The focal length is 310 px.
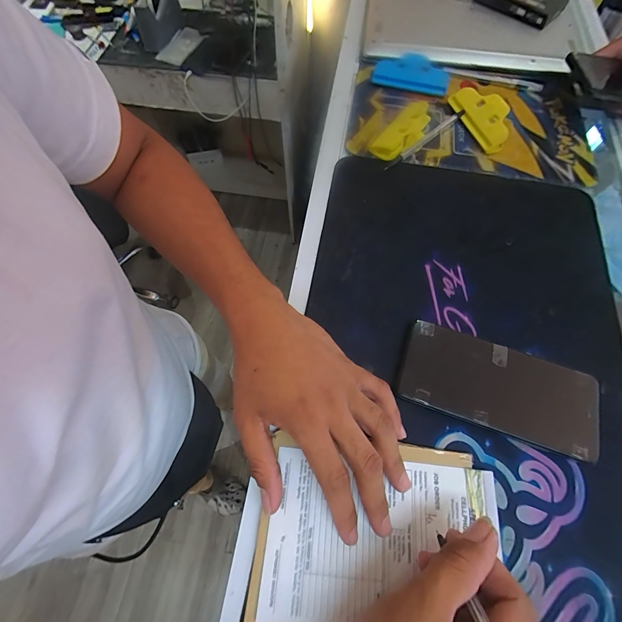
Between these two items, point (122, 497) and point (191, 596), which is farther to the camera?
point (191, 596)

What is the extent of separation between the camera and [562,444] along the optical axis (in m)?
0.244

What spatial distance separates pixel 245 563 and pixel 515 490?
20.9 cm

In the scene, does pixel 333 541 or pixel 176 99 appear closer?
pixel 333 541

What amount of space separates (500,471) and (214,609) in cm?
126.6

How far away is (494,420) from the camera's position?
0.250 meters

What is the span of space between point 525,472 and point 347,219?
0.278m

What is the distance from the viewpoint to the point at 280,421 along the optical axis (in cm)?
21.7

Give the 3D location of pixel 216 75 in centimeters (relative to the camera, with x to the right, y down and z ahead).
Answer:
(-26.5, -66.1, 87.4)

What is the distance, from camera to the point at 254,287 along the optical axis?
10.47 inches

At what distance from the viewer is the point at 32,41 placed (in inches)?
8.29

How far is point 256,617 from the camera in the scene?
20.4cm

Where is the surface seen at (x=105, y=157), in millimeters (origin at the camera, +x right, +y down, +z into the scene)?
(-182, -136, 275)

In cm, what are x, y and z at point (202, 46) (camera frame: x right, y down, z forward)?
(-31.1, -76.1, 89.6)

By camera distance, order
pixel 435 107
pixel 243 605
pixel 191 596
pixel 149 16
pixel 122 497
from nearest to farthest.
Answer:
1. pixel 243 605
2. pixel 122 497
3. pixel 435 107
4. pixel 149 16
5. pixel 191 596

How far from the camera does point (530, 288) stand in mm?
306

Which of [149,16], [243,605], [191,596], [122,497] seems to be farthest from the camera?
[191,596]

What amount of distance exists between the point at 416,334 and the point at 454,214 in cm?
16.4

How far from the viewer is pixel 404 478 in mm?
229

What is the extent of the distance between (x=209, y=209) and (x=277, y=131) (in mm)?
855

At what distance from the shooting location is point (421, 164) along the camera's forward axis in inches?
15.20

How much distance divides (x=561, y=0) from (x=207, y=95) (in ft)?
2.706

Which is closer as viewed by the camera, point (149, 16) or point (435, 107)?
point (435, 107)
